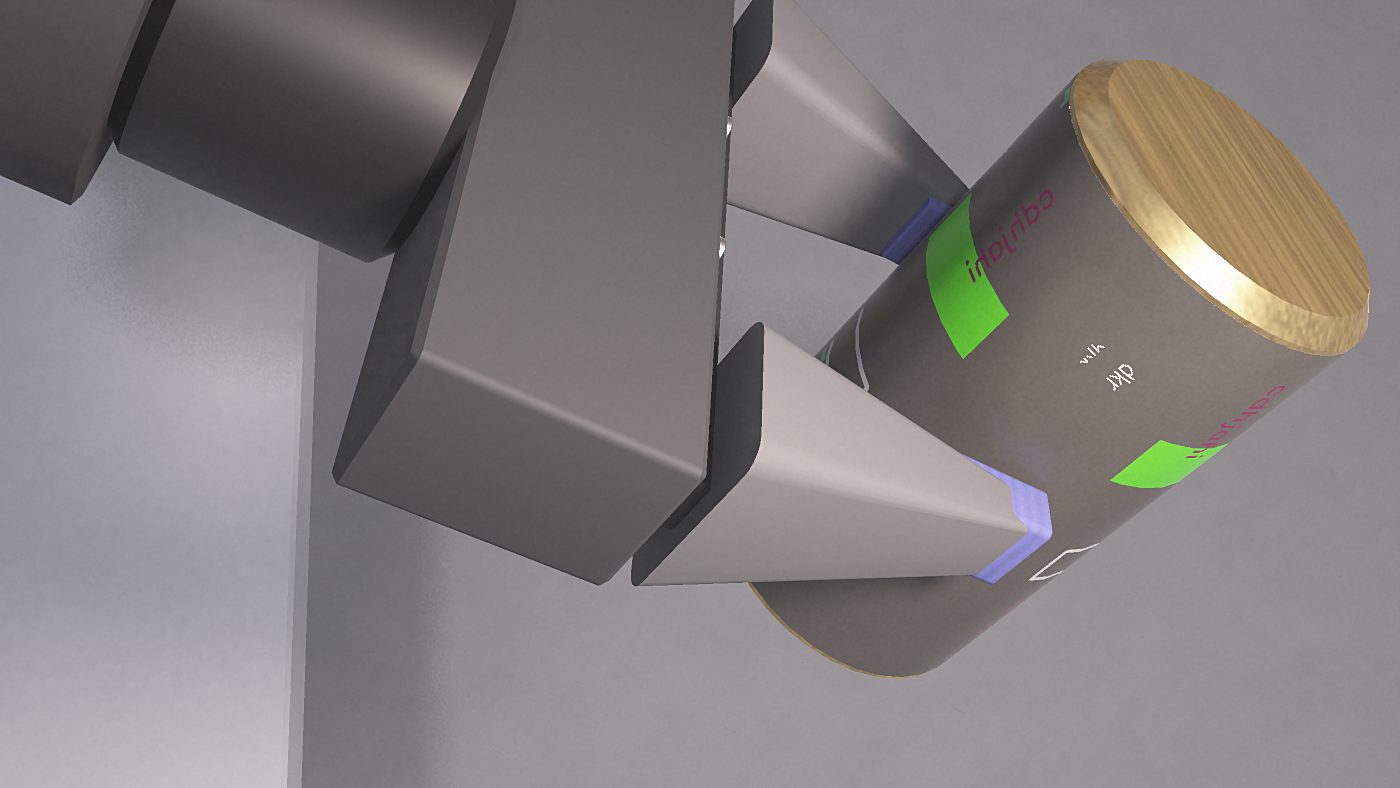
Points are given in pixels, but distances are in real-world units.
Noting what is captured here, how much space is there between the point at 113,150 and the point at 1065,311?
1.938 feet

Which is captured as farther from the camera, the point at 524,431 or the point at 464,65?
the point at 464,65

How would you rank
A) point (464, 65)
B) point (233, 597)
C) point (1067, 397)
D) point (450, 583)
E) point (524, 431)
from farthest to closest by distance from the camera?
point (450, 583)
point (233, 597)
point (1067, 397)
point (464, 65)
point (524, 431)

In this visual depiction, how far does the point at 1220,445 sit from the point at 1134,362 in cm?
3.2

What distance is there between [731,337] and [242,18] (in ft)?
4.06

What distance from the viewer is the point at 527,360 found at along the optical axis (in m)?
0.21

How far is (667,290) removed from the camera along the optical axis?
234 millimetres

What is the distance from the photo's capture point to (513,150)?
0.23m

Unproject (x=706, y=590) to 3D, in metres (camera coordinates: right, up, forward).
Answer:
(0.006, -0.171, 1.322)

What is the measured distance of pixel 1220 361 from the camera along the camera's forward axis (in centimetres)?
24.5

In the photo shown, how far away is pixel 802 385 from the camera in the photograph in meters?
0.23

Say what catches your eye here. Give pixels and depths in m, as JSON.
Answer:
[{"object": "can", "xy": [1090, 334], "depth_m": 0.249}]

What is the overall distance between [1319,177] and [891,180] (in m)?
1.41

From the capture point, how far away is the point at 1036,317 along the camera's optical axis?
254 mm

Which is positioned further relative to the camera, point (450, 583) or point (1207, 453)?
point (450, 583)

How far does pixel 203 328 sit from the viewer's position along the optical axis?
2.214 ft

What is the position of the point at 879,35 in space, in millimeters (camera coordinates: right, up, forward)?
(195, 389, 1652)

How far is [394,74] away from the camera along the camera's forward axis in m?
0.23
